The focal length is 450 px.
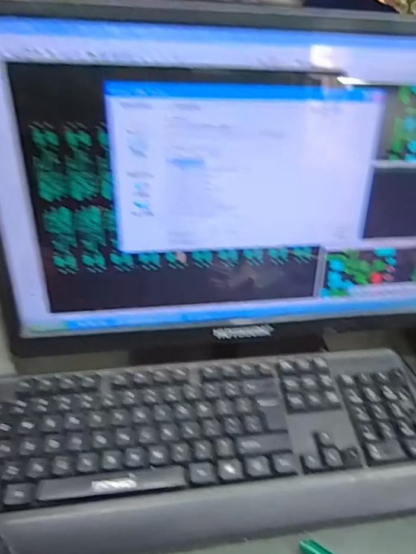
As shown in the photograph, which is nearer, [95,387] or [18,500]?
[18,500]

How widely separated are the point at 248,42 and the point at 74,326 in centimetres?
28.8

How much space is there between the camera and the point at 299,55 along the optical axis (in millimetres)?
335

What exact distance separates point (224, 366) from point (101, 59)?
29.4 centimetres

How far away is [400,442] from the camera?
0.40 meters

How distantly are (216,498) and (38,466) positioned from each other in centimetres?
14.6

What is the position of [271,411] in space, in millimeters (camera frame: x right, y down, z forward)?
(60, 126, 418)

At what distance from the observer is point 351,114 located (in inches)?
14.09

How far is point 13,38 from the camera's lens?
0.32 meters

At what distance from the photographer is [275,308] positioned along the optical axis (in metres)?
0.45

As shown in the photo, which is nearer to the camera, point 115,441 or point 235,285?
point 115,441

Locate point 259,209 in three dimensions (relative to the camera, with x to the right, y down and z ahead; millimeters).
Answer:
(47, -60, 391)

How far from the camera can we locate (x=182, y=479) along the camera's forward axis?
37.2cm

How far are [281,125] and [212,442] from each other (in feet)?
0.91

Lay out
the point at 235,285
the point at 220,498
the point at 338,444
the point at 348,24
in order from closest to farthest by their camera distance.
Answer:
the point at 348,24
the point at 220,498
the point at 338,444
the point at 235,285

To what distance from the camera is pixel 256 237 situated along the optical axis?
40.4cm

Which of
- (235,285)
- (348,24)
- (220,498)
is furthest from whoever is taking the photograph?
(235,285)

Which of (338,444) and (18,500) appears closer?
(18,500)

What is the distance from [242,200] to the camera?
387 mm

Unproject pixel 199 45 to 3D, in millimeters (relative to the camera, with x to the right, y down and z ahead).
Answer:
(-6, -174, 332)

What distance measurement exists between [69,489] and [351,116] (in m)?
0.38

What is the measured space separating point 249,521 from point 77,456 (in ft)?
0.49

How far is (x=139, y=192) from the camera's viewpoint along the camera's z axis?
0.37 metres
